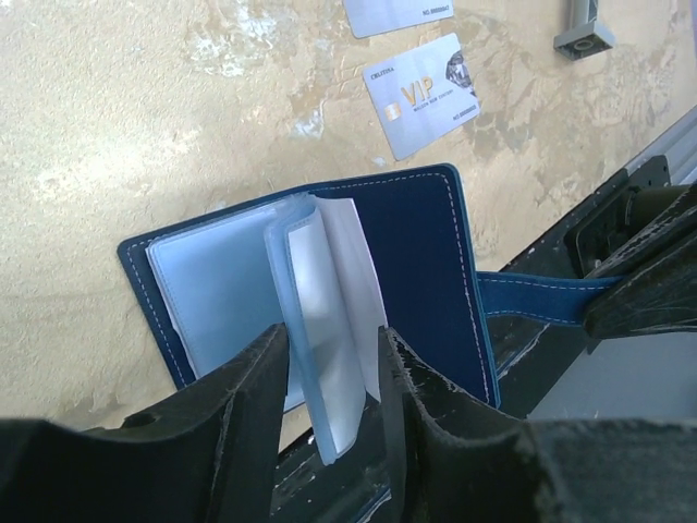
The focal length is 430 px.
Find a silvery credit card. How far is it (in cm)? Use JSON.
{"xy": [422, 89], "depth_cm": 25.5}
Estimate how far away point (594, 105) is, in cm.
37.6
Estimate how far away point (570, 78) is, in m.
0.351
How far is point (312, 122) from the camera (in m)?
0.214
